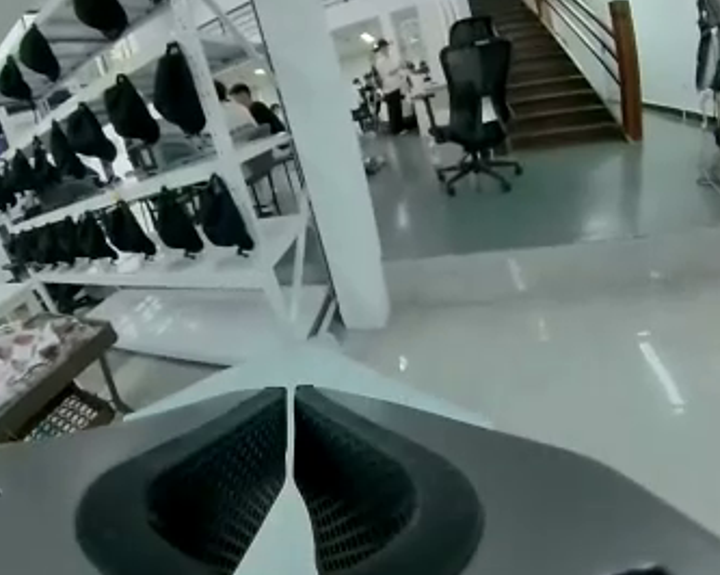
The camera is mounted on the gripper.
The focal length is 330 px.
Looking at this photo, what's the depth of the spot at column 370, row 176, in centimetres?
Roughly 317.3 cm
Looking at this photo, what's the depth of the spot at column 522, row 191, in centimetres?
Roughly 204.2 cm
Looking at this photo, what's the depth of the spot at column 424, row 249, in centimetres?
Roughly 169.0 cm
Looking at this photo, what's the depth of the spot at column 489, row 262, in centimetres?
Roughly 155.5 cm
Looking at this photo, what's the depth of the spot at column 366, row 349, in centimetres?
Roughly 159.1 cm
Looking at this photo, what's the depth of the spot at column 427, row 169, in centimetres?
Roughly 290.2 cm
